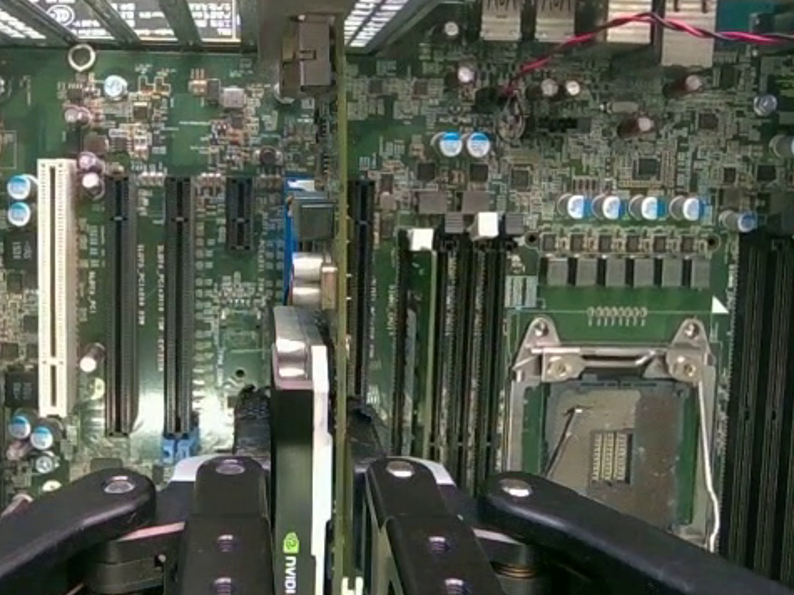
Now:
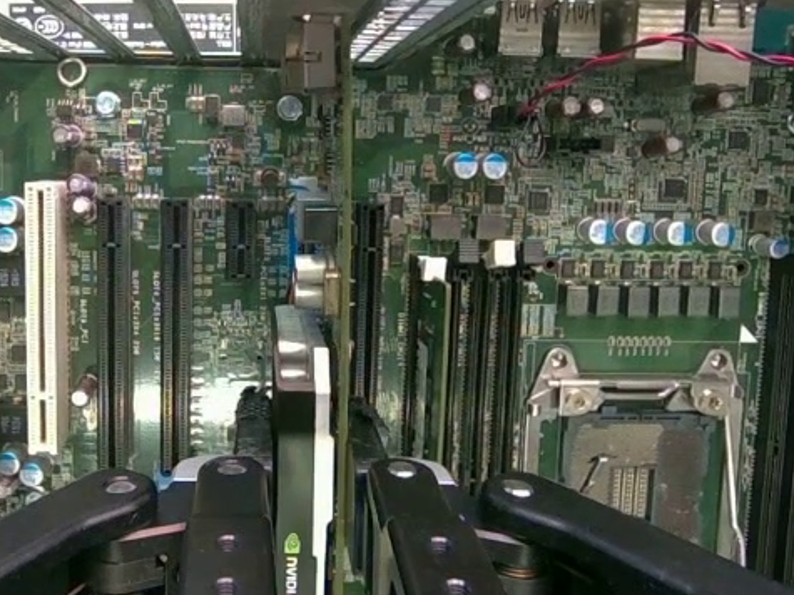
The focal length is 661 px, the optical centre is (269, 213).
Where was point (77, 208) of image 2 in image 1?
[87, 183]
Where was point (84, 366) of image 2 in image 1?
[92, 336]
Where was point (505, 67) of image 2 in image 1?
[488, 53]
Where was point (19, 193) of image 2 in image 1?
[31, 170]
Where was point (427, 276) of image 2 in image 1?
[415, 247]
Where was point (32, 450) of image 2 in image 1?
[43, 413]
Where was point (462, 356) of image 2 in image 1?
[449, 326]
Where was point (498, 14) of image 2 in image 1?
[480, 2]
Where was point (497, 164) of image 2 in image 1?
[480, 143]
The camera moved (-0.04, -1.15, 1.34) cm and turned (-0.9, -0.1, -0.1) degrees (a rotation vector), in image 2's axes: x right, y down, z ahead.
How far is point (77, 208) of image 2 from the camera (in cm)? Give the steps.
In image 1: (87, 183)
Lens distortion: small
Without the rotation = (87, 183) rotated by (0.9, 0.1, 0.1) degrees = (88, 172)
Shift in y = 172 - 208 = -36 px
Pixels from centre = 172 - 213 = -41 px
Depth = (focal length × move down - pixels from centre × move ahead) / shift = (661 × (-1.15) - (-41) × 1.34) / (-36) = (-760.15 - (-54.94)) / (-36) = -705.21 / (-36) = 19.6 cm
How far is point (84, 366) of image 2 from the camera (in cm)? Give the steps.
In image 1: (92, 336)
Lens distortion: small
Without the rotation = (92, 336) rotated by (0.9, 0.1, 0.1) degrees = (94, 325)
Shift in y = 325 - 366 = -41 px
Pixels from centre = 325 - 213 = 112 px
Depth = (focal length × move down - pixels from centre × move ahead) / shift = (661 × (-1.15) - 112 × 1.34) / (-41) = (-760.15 - 150.08) / (-41) = -910.23 / (-41) = 22.2 cm
